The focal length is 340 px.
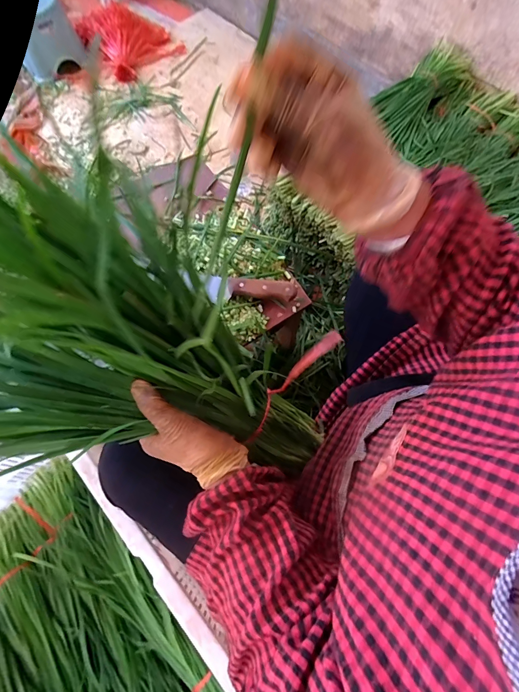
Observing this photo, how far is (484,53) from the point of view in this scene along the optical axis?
0.87 meters

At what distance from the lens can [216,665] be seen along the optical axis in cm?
38.2

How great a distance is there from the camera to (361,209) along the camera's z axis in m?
0.26

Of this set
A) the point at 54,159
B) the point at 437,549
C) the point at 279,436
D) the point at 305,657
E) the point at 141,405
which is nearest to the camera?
the point at 437,549

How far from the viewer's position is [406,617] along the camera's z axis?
0.634 feet

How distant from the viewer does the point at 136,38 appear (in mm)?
1181

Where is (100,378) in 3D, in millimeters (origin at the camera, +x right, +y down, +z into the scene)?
(-157, 32, 341)

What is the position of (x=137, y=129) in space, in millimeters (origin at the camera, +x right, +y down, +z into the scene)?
(-400, -710, 1128)

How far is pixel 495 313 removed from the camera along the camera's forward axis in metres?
0.29

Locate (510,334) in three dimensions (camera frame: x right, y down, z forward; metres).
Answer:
(0.189, -0.009, 0.257)

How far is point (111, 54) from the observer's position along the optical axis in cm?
116.7

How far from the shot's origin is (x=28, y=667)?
1.835 ft

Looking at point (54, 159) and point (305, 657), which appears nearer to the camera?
point (305, 657)

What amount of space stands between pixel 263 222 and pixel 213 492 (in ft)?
2.75

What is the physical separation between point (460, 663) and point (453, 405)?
0.16 metres

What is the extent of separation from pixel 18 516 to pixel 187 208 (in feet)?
2.24

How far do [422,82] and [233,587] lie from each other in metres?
1.16

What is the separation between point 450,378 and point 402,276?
10.9 centimetres

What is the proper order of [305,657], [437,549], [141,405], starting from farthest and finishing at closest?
[141,405] > [305,657] > [437,549]

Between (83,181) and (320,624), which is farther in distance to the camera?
(83,181)

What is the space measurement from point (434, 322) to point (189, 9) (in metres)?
1.71

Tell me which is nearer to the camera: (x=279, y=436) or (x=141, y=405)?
(x=141, y=405)

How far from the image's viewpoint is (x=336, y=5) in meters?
1.02
